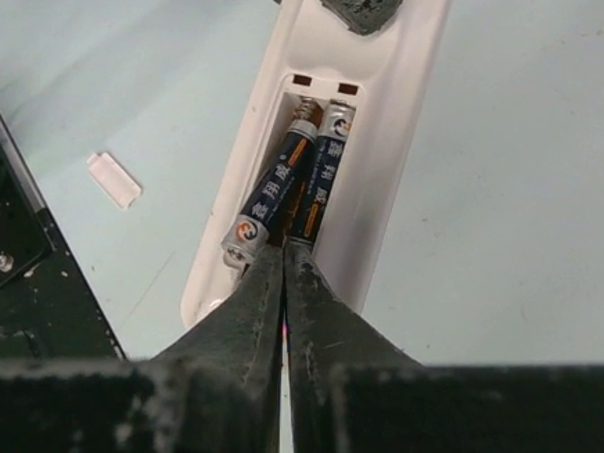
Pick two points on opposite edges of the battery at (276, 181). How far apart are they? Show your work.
True size: about 4.8 cm
Opposite edges: (230, 266), (319, 106)
Size in pixels = sqrt((319 - 230)^2 + (266 - 106)^2) = 183 px
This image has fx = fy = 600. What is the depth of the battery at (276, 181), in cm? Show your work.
Depth = focal length * true size / size in pixels = 600 * 4.8 / 183 = 15.7 cm
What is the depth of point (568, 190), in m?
0.40
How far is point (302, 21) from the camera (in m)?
0.17
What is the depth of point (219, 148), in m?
0.49
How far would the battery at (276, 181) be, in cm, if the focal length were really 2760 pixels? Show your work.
Depth = focal length * true size / size in pixels = 2760 * 4.8 / 183 = 72.4 cm
